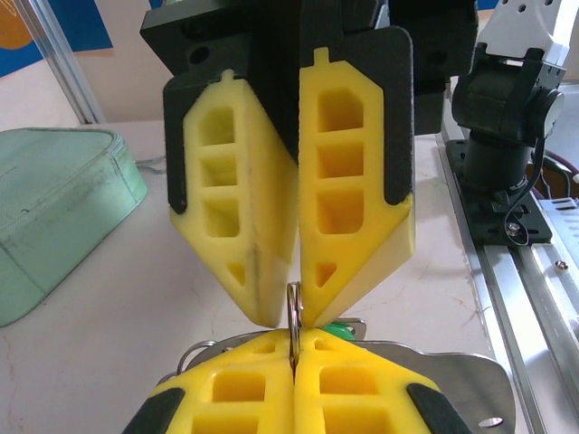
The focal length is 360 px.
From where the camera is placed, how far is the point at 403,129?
7.6 centimetres

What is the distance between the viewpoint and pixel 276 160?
10.8cm

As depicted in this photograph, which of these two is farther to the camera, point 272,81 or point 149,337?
point 149,337

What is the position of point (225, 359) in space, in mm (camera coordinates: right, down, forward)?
(-14, 30, 75)

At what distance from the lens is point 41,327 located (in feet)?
1.11

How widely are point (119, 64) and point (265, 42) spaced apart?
77.1 cm

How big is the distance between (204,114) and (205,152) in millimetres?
10

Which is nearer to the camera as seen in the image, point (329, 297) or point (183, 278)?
point (329, 297)

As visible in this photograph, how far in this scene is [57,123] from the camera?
74.9 centimetres

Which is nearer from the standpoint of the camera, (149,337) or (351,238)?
(351,238)

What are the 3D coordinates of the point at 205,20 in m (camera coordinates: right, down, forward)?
(-0.024, -0.056, 0.100)

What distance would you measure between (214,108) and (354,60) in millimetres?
37

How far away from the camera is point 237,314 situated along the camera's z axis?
32.3cm

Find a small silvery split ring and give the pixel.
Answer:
[294,312]

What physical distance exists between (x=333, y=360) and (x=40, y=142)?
1.734 feet

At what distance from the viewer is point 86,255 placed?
16.00 inches

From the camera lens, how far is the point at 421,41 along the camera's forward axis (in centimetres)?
10.9

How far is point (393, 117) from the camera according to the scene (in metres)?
0.08
